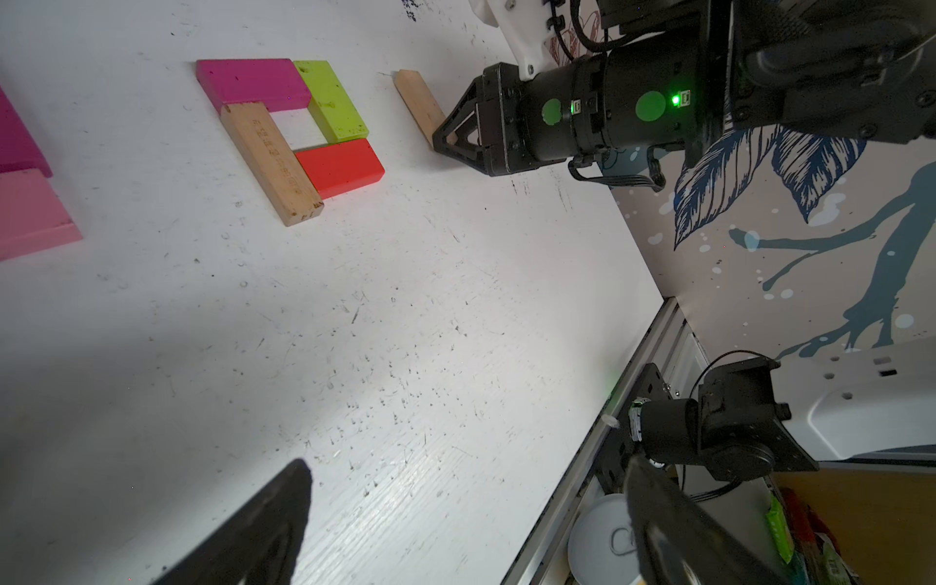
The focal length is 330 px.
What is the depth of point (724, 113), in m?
0.183
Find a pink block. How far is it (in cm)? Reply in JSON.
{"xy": [235, 80], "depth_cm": 21.0}
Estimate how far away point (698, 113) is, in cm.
17.6
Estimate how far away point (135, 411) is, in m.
0.151
